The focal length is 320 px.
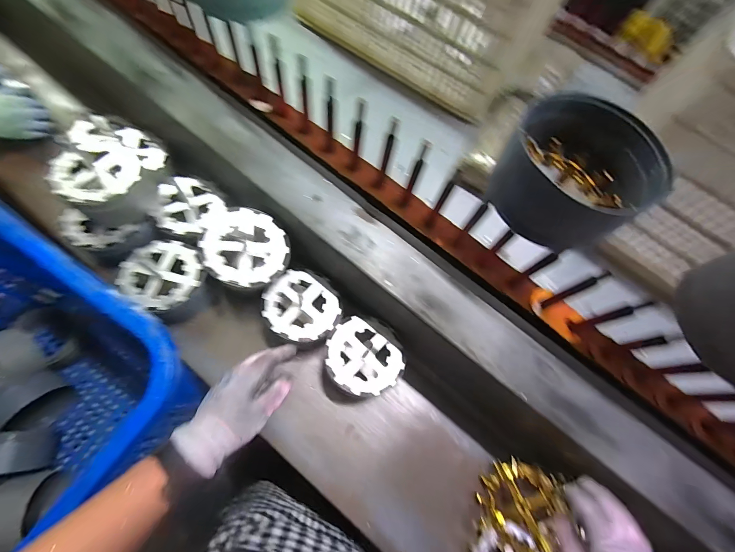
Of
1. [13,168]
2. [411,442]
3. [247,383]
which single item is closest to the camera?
[247,383]

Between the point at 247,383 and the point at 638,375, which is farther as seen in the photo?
the point at 638,375

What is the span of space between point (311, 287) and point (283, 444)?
0.884 ft

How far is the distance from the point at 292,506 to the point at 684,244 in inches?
30.78

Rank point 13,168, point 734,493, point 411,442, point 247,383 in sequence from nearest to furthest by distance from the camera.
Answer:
point 247,383
point 734,493
point 411,442
point 13,168

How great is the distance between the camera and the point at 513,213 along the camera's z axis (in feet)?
1.052

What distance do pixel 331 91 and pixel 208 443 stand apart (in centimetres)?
44.5

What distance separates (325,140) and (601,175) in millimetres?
382

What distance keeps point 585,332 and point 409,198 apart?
321mm

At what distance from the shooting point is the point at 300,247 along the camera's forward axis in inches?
24.93

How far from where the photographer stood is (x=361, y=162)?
1.678 ft

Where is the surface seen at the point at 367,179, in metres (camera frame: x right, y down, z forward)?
(0.000, -0.153, 0.515)

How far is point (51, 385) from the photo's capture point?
0.750 m

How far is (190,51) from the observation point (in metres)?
0.583

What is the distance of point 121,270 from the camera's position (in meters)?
0.548

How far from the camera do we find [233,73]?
0.565m

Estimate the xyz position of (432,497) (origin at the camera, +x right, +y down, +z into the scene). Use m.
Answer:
(0.113, 0.386, 0.566)

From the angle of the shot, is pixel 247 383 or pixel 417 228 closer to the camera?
pixel 247 383

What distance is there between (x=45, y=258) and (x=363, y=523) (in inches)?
25.06

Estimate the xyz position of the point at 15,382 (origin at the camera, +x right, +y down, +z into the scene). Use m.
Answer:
(-0.775, 0.234, 0.714)

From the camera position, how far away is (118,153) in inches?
22.06

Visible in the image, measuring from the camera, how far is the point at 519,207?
314 mm
